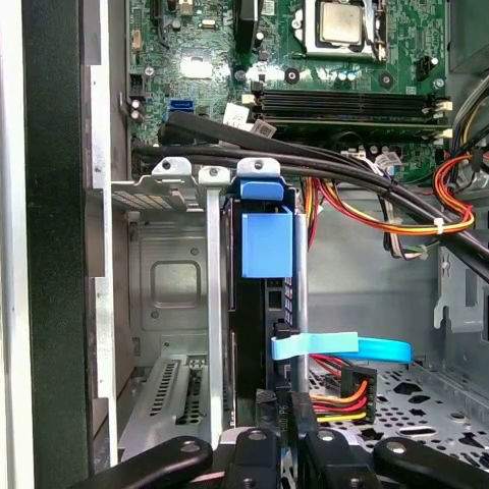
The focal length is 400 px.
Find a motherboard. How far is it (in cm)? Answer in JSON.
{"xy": [348, 71], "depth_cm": 31.0}
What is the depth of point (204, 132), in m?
0.24
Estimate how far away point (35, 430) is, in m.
0.14
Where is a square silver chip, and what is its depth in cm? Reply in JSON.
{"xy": [339, 19], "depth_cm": 30.2}
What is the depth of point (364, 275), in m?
0.33
